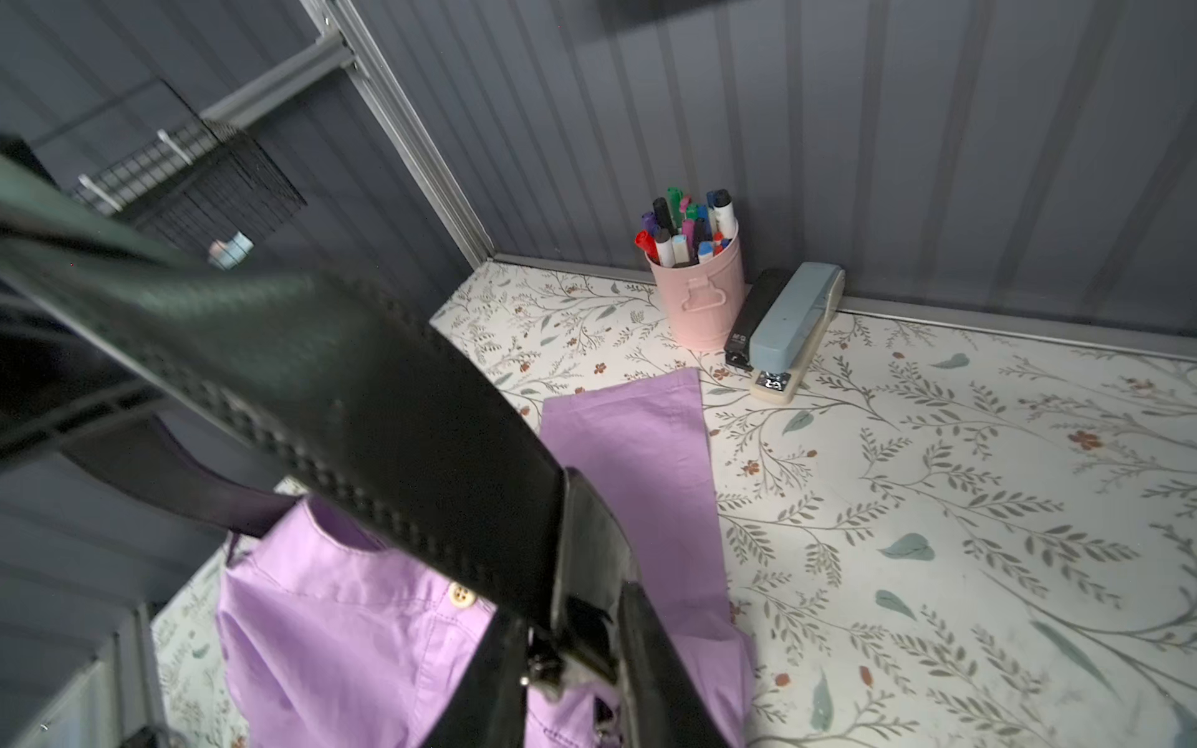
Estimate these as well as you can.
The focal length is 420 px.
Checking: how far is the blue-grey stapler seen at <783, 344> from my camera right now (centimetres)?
36.7 centimetres
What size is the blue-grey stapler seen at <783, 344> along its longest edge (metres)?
0.142 metres
